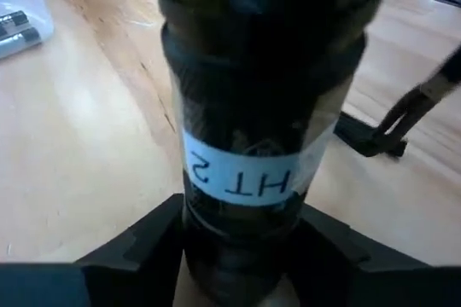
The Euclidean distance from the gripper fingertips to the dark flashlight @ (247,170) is 0.057 metres.
